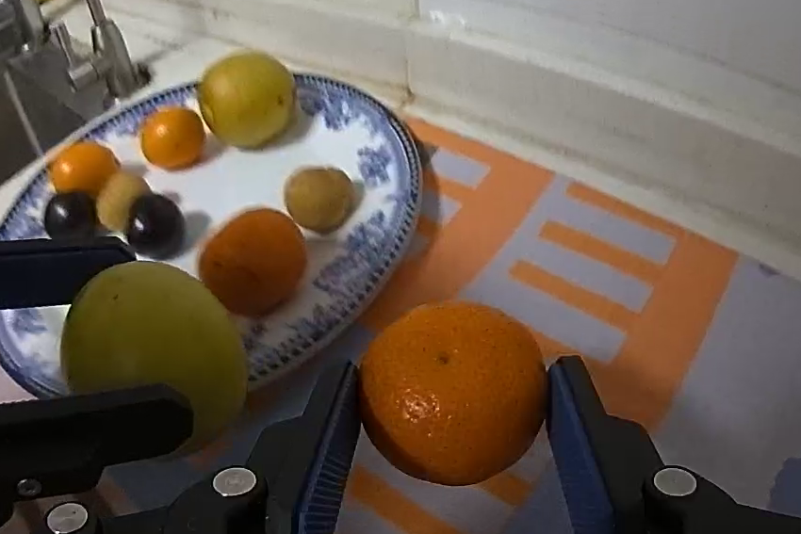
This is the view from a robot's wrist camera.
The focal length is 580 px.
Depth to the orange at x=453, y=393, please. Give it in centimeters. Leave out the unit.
10.2
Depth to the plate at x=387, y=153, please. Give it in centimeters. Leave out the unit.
25.7
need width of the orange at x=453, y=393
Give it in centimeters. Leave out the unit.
3.6
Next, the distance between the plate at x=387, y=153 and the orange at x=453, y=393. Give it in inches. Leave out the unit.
6.7
